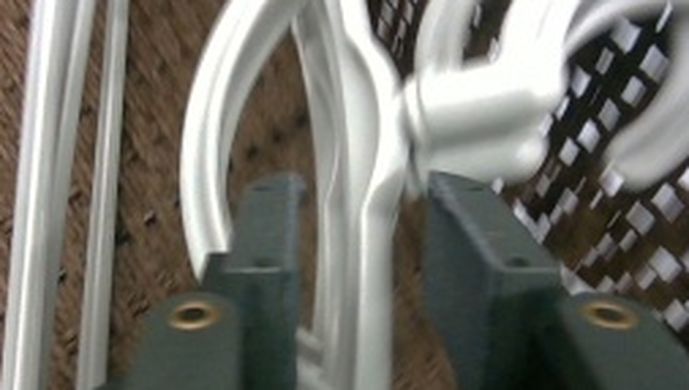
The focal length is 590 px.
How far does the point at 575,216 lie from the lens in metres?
0.191

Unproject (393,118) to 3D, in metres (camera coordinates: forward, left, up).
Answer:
(0.098, -0.008, 0.013)

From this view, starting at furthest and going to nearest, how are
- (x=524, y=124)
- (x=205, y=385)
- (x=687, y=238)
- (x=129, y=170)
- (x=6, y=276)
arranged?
(x=129, y=170)
(x=6, y=276)
(x=687, y=238)
(x=524, y=124)
(x=205, y=385)

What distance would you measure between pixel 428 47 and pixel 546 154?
0.096 meters

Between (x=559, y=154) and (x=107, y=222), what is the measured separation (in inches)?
5.98

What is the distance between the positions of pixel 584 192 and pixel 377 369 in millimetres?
113

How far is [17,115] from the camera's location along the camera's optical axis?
0.212 meters

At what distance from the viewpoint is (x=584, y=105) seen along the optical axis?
0.166 meters

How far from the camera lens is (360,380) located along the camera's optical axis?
3.73 inches

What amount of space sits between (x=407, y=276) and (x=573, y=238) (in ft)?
0.186

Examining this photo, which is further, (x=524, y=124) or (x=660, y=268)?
(x=660, y=268)

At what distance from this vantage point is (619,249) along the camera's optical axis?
181mm

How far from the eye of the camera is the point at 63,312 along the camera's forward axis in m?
0.191

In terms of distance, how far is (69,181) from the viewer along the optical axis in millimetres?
205

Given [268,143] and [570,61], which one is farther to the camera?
[268,143]

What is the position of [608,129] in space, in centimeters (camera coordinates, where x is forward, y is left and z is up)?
(16.3, -7.1, 1.8)

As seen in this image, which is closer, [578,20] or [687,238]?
[578,20]

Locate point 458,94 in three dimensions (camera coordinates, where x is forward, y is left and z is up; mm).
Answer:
(98, -19, 17)

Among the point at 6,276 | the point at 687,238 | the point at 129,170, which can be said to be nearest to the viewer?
the point at 687,238

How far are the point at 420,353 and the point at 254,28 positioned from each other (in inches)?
5.11

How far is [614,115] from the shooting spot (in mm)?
158

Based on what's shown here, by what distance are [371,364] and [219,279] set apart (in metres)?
0.035

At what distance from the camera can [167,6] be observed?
238 mm
